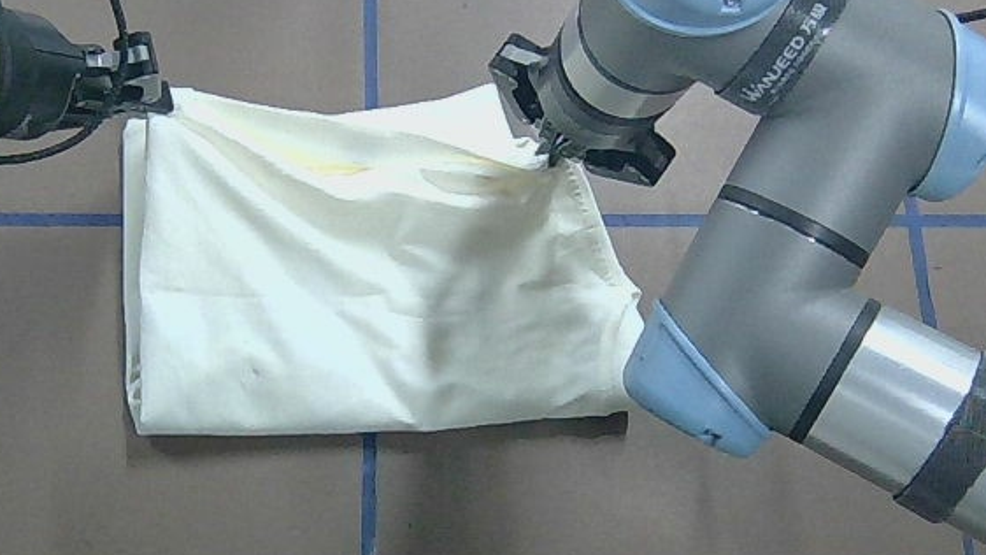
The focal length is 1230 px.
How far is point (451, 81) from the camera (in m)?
0.94
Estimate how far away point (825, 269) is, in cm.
55.1
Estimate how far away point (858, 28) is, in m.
0.53
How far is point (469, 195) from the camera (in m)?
0.85
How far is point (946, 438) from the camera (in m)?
0.53
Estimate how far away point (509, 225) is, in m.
0.87
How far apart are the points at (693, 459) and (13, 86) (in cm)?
49.5
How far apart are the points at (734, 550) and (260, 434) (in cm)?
32.7
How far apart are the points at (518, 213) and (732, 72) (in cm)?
31.7
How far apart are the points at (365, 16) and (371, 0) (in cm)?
1.7
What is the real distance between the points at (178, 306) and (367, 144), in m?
0.17
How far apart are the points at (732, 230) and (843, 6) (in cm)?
10.6
